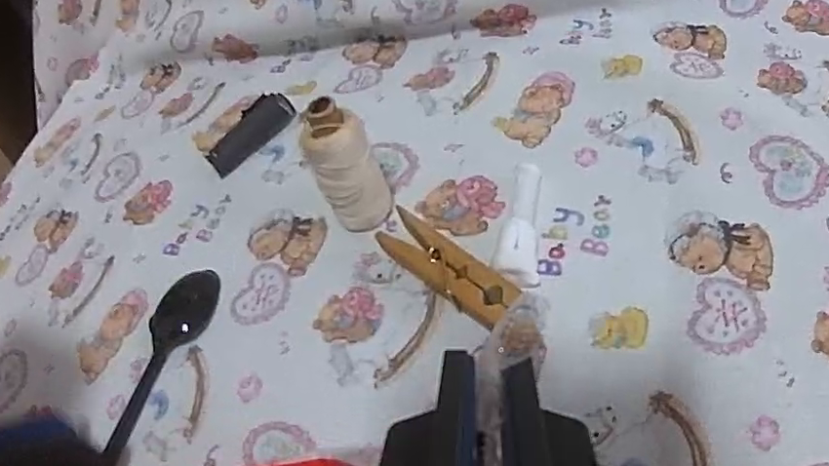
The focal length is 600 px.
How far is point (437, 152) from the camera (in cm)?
25.0
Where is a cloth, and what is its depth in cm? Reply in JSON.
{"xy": [782, 44], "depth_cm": 25.7}
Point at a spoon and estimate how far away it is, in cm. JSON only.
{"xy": [168, 346], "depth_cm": 20.5}
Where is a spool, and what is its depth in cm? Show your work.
Location: (343, 180)
Edges: (314, 179), (374, 154)
Apparent span = √((374 - 314)² + (179 - 154)²) = 65 px
Real span ≈ 2.3 cm
Distance from the camera = focal length × real span / apparent span = 600 × 2.3 / 65 = 21.2 cm
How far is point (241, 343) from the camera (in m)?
0.204
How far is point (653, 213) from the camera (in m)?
0.208
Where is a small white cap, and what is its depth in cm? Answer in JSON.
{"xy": [519, 229], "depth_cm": 21.0}
